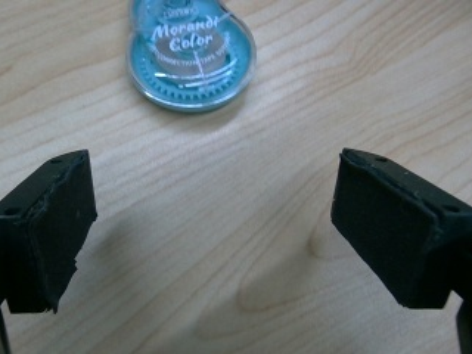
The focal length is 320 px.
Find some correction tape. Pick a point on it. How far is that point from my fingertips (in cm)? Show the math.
Where the fingertips would meet: at (221, 182), depth ≈ 11.2 cm
Correction tape: at (192, 50), depth ≈ 12.2 cm
Ahead = object depth − fingertip depth = 12.2 − 11.2 = 1.0 cm
Right of the fingertips ≈ -1.0 cm
Down from the fingertips ≈ -5.0 cm
Straight-line distance = √(ahead² + right² + down²) = √(1.0² + (-1.0)² + (-5.0)²) = 5.2 cm
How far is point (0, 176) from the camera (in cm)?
11.8
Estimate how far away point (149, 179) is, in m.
0.119
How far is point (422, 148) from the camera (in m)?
0.126
